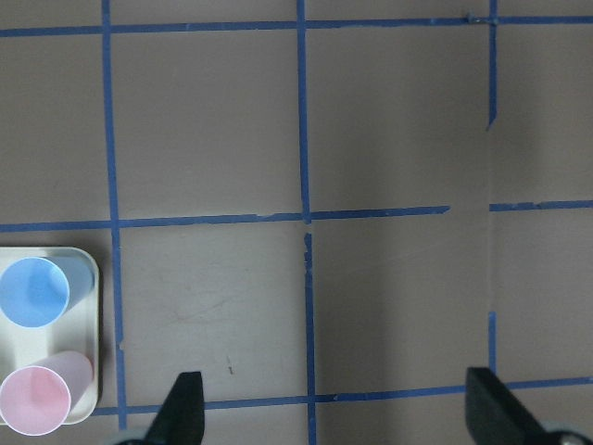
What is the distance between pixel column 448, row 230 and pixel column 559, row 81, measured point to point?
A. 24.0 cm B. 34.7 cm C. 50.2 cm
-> A
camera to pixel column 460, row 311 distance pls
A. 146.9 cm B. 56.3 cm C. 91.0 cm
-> B
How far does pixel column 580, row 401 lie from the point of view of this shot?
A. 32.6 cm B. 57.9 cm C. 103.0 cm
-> B
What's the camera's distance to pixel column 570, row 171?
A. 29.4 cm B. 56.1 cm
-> B
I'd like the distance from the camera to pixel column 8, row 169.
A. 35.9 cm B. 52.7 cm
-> B
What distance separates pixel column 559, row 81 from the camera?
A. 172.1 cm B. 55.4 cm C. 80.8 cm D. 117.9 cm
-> B
